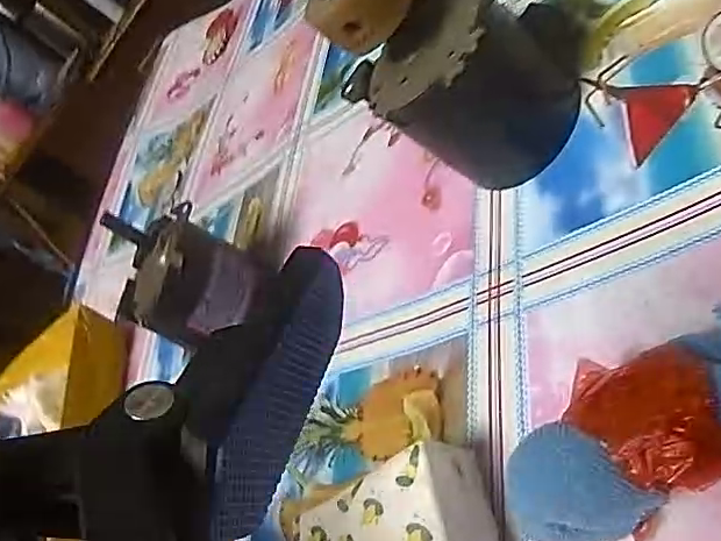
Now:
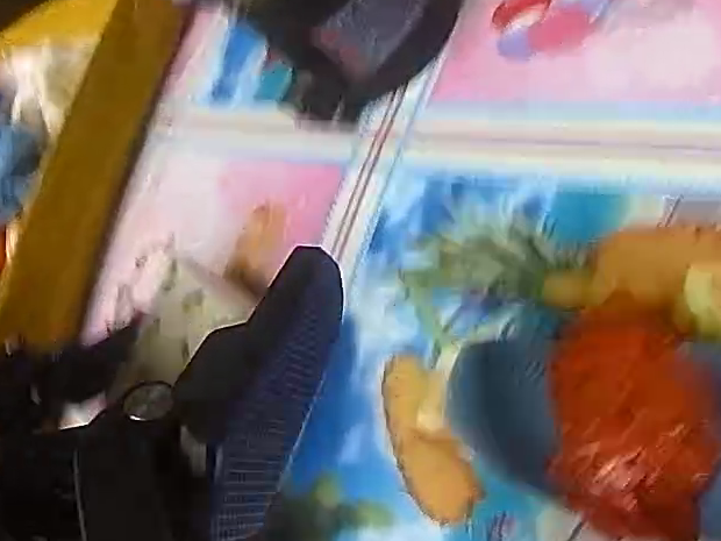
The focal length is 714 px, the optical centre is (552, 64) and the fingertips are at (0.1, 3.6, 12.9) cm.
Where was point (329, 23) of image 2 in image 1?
[194, 316]
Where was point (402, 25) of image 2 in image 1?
[241, 305]
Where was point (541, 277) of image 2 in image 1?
[340, 428]
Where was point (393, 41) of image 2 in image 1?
[238, 316]
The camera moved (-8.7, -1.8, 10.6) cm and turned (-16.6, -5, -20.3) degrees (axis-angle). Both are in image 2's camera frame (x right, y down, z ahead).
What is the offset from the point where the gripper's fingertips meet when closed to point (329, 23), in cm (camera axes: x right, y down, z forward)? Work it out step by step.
In image 1: (194, 316)
Lens distortion: too large to triangulate
Depth ≈ 20.4 cm
Right of the camera ≈ -6.6 cm
Down from the camera ≈ -1.2 cm
Offset = (right, down, depth) - fingertips = (-6.6, -1.2, 20.4) - (0.1, 3.6, 12.9) = (-6.7, -4.8, 7.5) cm
Between the fingers? no
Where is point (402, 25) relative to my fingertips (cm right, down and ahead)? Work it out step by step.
In image 1: (241, 305)
Lens distortion: too large to triangulate
Depth ≈ 21.8 cm
Right of the camera = (x - centre x) × depth / focal length = (402 - 552) × 21.8 / 714 = -4.6 cm
Down from the camera = (y - centre y) × depth / focal length = (25 - 64) × 21.8 / 714 = -1.2 cm
Offset = (right, down, depth) - fingertips = (-4.6, -1.2, 21.8) - (0.1, 3.6, 12.9) = (-4.7, -4.8, 8.9) cm
Between the fingers? no
